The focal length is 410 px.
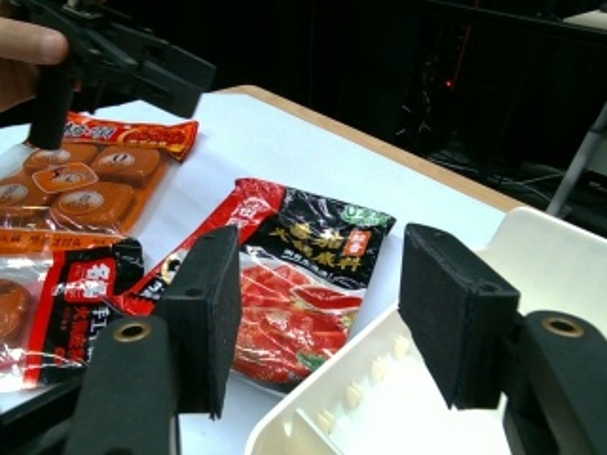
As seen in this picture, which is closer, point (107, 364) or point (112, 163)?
point (107, 364)

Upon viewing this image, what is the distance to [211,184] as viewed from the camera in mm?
434

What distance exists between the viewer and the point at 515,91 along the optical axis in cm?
147.1

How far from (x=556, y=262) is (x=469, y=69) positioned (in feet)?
6.237

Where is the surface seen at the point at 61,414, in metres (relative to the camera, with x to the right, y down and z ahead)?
(-0.037, 0.029, 0.062)

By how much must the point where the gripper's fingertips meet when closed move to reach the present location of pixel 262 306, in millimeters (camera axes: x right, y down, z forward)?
(-30, 43, 146)

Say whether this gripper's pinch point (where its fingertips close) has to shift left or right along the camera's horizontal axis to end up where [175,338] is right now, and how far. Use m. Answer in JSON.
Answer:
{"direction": "left", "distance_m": 0.027}

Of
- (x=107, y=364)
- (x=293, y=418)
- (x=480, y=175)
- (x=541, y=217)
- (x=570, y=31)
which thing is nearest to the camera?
(x=107, y=364)

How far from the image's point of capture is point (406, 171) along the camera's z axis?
492mm

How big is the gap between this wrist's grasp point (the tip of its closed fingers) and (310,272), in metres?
0.189

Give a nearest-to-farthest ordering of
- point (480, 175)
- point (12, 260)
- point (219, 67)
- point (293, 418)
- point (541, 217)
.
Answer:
point (293, 418) < point (541, 217) < point (12, 260) < point (219, 67) < point (480, 175)

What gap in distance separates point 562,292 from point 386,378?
4.91 inches

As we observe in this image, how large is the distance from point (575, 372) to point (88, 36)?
1.005 feet

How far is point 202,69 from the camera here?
33.7 cm

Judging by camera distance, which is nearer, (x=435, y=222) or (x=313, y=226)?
(x=313, y=226)

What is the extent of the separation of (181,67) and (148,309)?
203 mm

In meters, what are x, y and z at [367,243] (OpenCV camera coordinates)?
(0.051, 0.013, 0.336)

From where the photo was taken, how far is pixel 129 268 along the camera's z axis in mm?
305

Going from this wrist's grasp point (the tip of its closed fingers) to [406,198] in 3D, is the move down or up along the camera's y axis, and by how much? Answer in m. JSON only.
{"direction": "up", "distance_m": 0.038}

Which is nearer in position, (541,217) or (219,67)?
(541,217)

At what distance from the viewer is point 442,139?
2088 mm

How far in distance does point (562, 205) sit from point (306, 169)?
4.820 feet

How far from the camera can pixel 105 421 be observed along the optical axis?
49 millimetres

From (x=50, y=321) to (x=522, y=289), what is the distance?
0.314 meters

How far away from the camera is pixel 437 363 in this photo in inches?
3.35

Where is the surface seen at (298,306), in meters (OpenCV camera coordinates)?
(-0.003, 0.051, 0.266)

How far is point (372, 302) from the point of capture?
1.042 ft
